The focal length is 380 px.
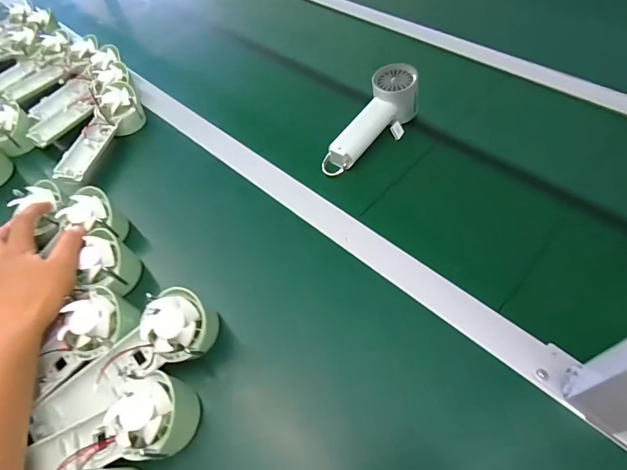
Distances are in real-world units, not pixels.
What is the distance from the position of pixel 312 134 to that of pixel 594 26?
0.532 m

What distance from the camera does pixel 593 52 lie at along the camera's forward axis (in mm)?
637

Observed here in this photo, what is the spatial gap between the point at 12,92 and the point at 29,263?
41.3cm

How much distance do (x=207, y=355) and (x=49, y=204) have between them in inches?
10.11

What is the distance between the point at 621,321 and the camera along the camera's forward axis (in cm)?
38.7

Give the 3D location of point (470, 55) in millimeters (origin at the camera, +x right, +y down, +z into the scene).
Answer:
(283, -324, 665)

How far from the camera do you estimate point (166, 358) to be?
343mm

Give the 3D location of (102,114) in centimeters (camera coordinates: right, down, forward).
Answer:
(-30.6, -17.6, 55.6)

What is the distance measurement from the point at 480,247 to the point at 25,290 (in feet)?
1.563

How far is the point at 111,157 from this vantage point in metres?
0.583

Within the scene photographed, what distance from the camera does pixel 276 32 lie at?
0.850 m

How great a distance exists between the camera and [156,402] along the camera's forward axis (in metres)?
0.304

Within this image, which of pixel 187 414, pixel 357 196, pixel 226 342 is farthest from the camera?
pixel 357 196

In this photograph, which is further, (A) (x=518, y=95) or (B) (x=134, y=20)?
(B) (x=134, y=20)

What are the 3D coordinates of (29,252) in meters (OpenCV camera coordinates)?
(-0.277, 0.017, 0.377)

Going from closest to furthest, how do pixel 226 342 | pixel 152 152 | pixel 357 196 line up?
pixel 226 342 → pixel 357 196 → pixel 152 152

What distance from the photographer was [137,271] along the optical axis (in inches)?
16.74

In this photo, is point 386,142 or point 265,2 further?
point 265,2

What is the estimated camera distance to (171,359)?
34.4 centimetres

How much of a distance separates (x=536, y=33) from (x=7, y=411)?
977 millimetres

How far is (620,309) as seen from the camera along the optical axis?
0.387m

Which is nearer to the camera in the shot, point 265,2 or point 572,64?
point 572,64

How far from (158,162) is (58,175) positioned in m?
0.126
